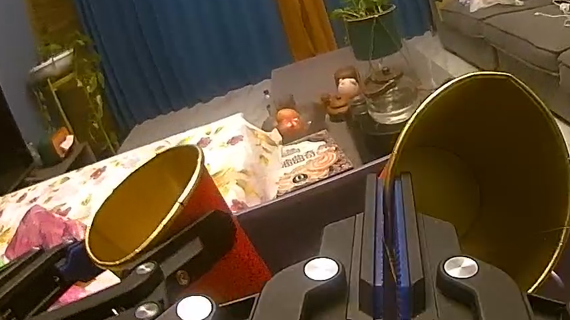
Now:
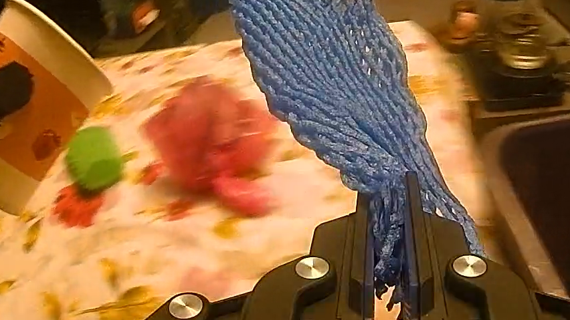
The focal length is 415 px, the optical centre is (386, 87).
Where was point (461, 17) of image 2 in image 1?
[341, 84]
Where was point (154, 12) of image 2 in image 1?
[71, 136]
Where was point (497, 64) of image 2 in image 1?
[371, 125]
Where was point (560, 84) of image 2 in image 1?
hidden
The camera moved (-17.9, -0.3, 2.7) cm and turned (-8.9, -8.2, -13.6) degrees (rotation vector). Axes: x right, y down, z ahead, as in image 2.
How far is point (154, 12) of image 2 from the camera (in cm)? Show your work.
Match in image 1: (71, 136)
Lens distortion: too large to triangulate
Estimated depth ≈ 196.7 cm
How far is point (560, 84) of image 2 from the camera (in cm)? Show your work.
Match in image 1: hidden, so can't triangulate
Estimated depth ≈ 104.2 cm
